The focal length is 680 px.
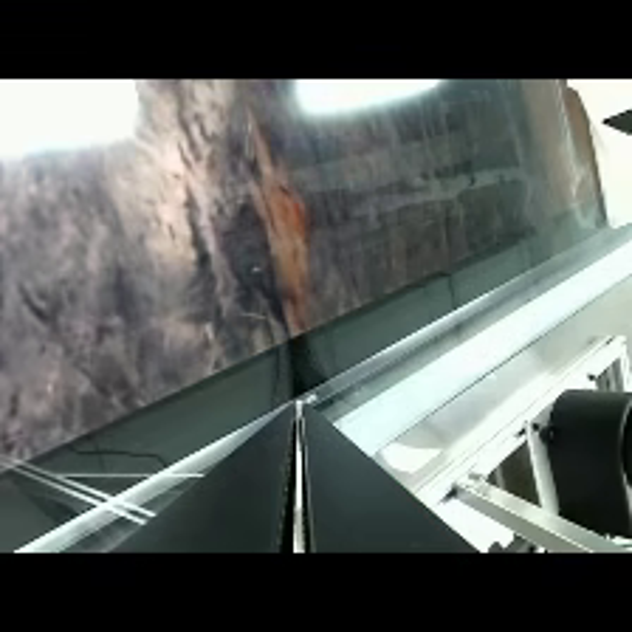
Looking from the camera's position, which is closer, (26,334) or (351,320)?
(26,334)

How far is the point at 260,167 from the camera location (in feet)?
1.54

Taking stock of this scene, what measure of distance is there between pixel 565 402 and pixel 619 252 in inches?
10.33

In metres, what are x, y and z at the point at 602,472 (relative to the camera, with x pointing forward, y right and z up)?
(0.633, 0.287, -0.136)

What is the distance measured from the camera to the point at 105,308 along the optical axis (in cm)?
39.5

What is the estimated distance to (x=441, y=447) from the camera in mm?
590

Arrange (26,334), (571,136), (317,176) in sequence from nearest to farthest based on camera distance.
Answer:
(26,334)
(317,176)
(571,136)

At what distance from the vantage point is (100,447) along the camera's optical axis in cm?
39.4

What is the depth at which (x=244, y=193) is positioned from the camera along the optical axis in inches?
18.12

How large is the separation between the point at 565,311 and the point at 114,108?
21.45 inches

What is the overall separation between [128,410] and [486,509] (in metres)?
0.31

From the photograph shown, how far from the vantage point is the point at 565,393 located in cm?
69.0

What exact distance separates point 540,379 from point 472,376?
4.64 inches

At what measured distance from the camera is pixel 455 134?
62.0 cm

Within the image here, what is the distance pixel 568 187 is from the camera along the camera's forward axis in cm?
75.8

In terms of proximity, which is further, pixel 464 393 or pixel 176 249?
pixel 464 393

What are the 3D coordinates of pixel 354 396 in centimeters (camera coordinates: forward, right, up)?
(53.1, 4.7, -5.4)

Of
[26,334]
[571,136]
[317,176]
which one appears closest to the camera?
[26,334]

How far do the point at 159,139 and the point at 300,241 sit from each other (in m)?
0.13

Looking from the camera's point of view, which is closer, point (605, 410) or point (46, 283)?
point (46, 283)

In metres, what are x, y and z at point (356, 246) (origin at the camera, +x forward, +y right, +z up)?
(0.533, 0.049, 0.063)

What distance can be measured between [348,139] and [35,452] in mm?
323

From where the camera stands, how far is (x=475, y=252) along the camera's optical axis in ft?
2.10
